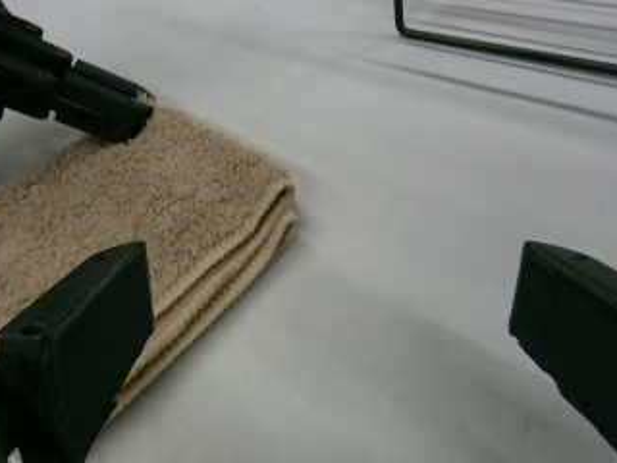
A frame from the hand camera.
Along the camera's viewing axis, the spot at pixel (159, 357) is 0.14 meters out.
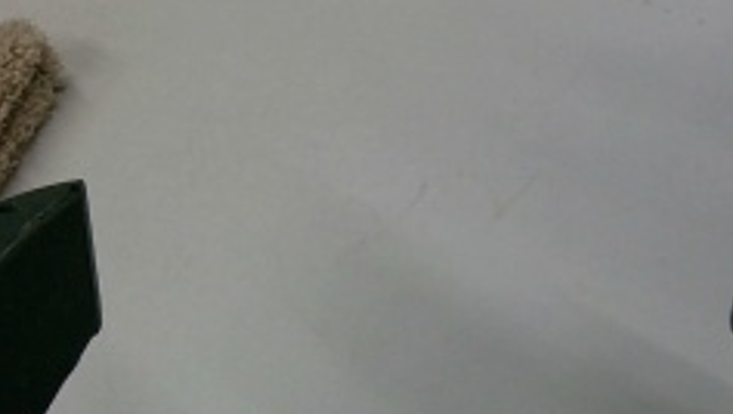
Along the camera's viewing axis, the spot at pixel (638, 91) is 0.16 meters out.
